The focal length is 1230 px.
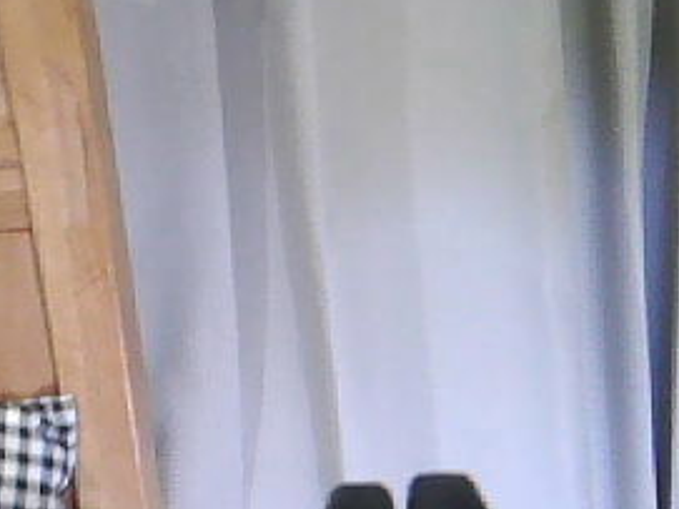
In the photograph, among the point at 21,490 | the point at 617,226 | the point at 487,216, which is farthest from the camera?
the point at 617,226

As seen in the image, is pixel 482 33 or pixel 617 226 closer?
pixel 482 33

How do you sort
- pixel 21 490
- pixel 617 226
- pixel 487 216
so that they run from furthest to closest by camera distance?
pixel 617 226
pixel 487 216
pixel 21 490

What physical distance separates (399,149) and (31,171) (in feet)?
1.028

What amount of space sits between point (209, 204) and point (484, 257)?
254 millimetres

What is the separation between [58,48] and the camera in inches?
37.48

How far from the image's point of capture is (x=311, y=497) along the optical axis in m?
1.134

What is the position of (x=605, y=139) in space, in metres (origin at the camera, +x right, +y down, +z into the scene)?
(0.253, -0.110, 1.173)

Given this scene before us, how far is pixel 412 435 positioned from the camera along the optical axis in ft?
3.713

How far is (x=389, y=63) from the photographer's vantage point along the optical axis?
107.1 centimetres

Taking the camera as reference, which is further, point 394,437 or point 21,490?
point 394,437

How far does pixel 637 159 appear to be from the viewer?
1162 millimetres

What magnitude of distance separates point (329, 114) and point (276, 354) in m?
0.234

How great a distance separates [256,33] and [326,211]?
0.169 meters

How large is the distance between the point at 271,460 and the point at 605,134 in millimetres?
438

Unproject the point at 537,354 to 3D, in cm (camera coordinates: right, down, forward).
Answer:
(18.1, 9.1, 112.4)

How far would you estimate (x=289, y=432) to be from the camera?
1.135m

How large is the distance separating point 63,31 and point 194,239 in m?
0.253

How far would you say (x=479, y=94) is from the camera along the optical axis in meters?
1.078

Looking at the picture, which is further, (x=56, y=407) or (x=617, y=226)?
(x=617, y=226)

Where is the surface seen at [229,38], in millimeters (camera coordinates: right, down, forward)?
(-96, -190, 1099)

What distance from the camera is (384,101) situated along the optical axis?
1075mm

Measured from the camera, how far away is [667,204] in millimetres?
1211
